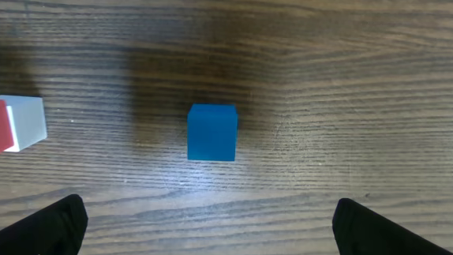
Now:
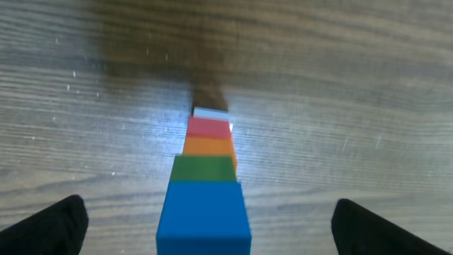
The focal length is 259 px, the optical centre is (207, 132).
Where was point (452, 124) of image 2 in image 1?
[330, 95]
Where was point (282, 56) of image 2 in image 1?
[86, 23]
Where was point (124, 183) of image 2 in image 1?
out of view
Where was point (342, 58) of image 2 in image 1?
[160, 18]
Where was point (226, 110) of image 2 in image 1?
[39, 95]
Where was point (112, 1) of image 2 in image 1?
out of view
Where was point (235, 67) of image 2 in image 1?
[35, 41]
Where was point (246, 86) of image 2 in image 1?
[54, 64]
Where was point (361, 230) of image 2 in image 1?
on the gripper
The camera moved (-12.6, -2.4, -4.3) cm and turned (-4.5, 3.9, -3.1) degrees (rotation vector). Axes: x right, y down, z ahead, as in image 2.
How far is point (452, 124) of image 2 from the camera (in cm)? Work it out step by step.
Match in image 1: (330, 95)
Lens distortion: small
Corrected for the turn = (330, 95) rotated by (4.5, -3.9, 3.1) degrees = (313, 82)
Shift in x = 313 − 452 = -139 px
Pixels from centre = 313 − 207 = 106 px
Depth = (focal length × move right − pixels from centre × move ahead) / shift = (259 × (-12.6) − 106 × (-4.3)) / (-139) = (-3263.4 − (-455.8)) / (-139) = -2807.6 / (-139) = 20.2 cm
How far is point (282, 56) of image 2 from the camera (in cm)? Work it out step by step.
Match in image 1: (86, 23)
Lens distortion: small
Corrected for the turn = (86, 23) rotated by (4.5, -3.9, 3.1) degrees = (66, -14)
Shift in x = 66 − 282 = -216 px
Pixels from centre = 66 − 207 = -141 px
Depth = (focal length × move right − pixels from centre × move ahead) / shift = (259 × (-12.6) − (-141) × (-4.3)) / (-216) = (-3263.4 − 606.3) / (-216) = -3869.7 / (-216) = 17.9 cm
